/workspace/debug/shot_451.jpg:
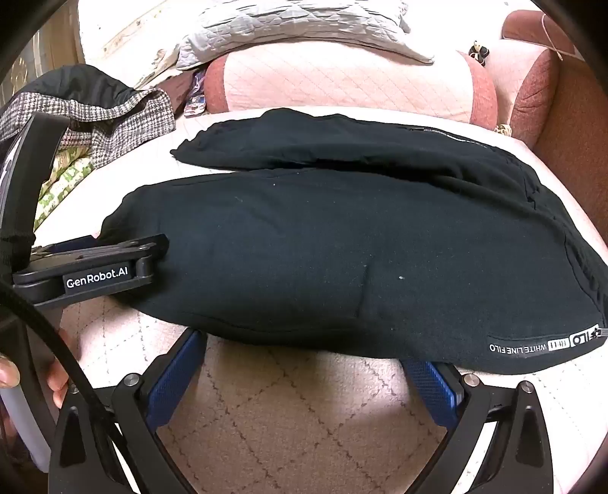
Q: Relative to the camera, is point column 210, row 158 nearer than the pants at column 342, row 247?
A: No
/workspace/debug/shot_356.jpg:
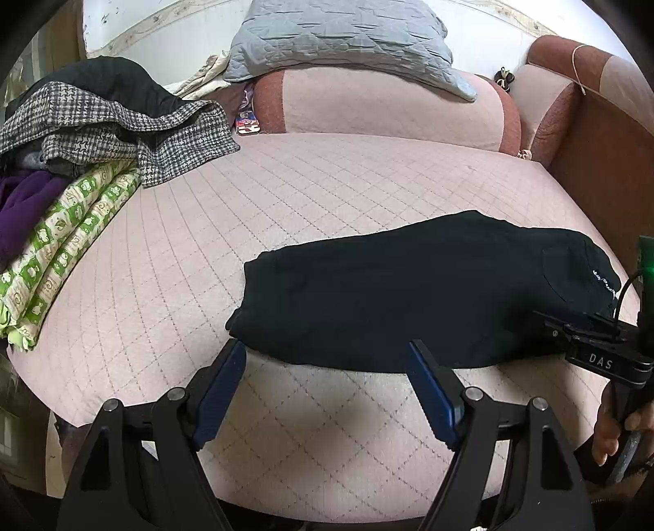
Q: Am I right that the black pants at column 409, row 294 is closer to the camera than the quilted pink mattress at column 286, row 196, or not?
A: Yes
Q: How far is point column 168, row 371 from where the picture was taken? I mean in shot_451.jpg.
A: Around 7.3 cm
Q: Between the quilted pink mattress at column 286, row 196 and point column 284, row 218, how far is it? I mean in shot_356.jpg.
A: Around 5.7 cm
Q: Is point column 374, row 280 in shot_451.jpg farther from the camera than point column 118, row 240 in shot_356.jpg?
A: No
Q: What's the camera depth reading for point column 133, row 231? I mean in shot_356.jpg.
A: Around 32.8 cm
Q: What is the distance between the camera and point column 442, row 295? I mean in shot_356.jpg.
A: Around 23.5 cm
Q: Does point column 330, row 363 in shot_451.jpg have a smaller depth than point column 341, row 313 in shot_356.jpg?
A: Yes
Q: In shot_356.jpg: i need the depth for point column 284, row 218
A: Around 33.1 cm
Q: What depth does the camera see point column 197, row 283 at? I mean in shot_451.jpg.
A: Around 12.8 cm
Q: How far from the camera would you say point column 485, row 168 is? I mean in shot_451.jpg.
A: Around 16.1 cm
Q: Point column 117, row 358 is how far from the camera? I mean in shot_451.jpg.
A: Around 10.3 cm
